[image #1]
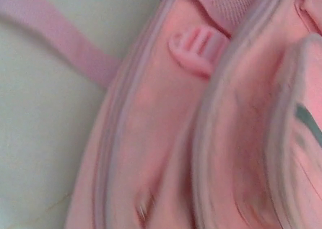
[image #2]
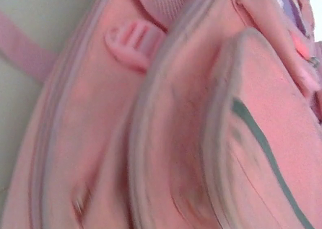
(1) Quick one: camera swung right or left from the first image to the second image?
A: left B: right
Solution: B
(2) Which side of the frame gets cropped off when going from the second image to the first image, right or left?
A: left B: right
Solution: B
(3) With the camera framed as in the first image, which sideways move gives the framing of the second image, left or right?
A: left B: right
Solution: B
